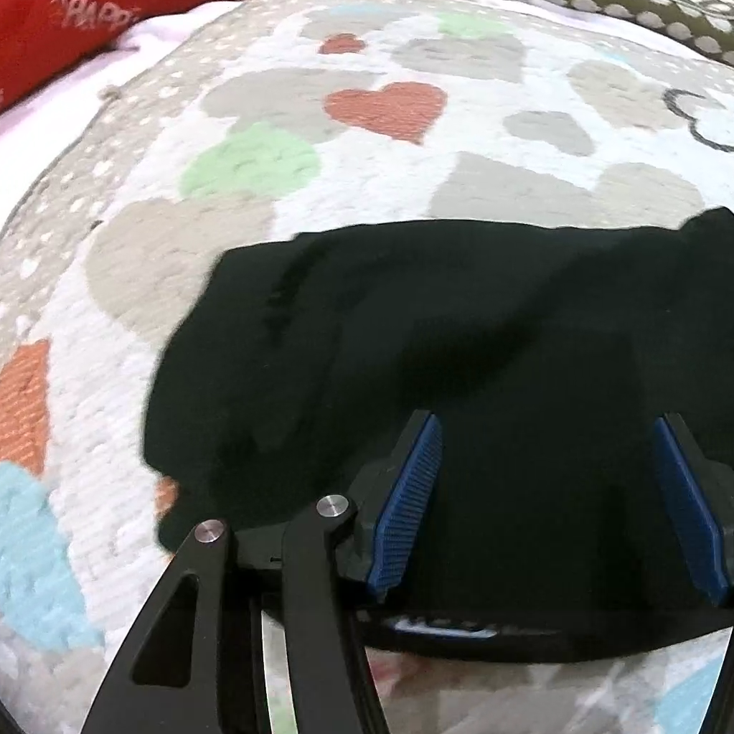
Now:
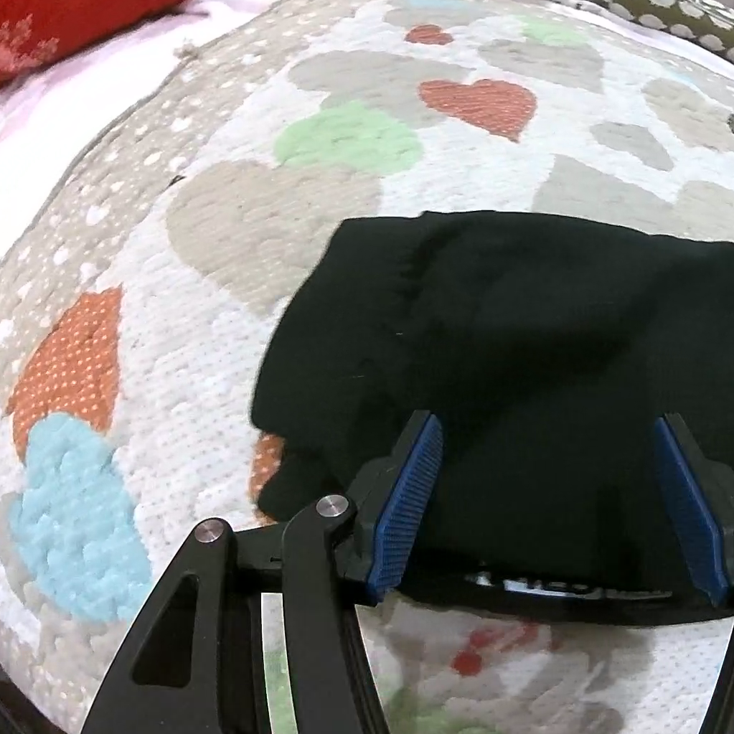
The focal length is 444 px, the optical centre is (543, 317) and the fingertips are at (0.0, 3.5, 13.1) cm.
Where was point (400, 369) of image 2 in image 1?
[272, 403]
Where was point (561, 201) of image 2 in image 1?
[460, 201]
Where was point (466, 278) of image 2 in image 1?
[336, 299]
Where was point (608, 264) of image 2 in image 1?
[500, 266]
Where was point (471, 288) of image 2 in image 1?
[339, 310]
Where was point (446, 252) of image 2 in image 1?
[314, 275]
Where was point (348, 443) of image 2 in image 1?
[229, 480]
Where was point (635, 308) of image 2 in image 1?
[537, 312]
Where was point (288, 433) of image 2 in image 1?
[175, 471]
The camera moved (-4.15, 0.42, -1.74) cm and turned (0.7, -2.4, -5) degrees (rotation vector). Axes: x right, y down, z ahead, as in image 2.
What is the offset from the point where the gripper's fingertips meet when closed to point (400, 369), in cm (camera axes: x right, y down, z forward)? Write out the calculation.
Same point in image 1: (272, 403)
Lens distortion: too large to triangulate
Depth: about 14.3 cm
Right of the camera: about -4.8 cm
Down from the camera: about 1.7 cm
Offset = (right, down, depth) - fingertips = (-4.8, 1.7, 14.3) - (0.0, 3.5, 13.1) = (-4.8, -1.8, 1.2) cm
Between the fingers? no
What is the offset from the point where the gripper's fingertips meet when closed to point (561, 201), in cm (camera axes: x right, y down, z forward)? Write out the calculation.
Same point in image 1: (460, 201)
Lens distortion: small
Corrected for the turn = (460, 201) rotated by (-0.7, 2.4, 5) degrees = (489, 202)
Shift in x = 489 - 561 = -72 px
Pixels from centre = 489 - 543 = -54 px
Depth = (focal length * move right - pixels from centre * move ahead) / shift = (444 * (-4.15) - (-54) * (-1.74)) / (-72) = (-1842.6 - 93.96) / (-72) = -1936.56 / (-72) = 26.9 cm
Right of the camera: about 1.1 cm
Down from the camera: about -7.2 cm
Offset = (right, down, depth) - fingertips = (1.1, -7.2, 26.9) - (0.0, 3.5, 13.1) = (1.1, -10.7, 13.8) cm
Between the fingers? no
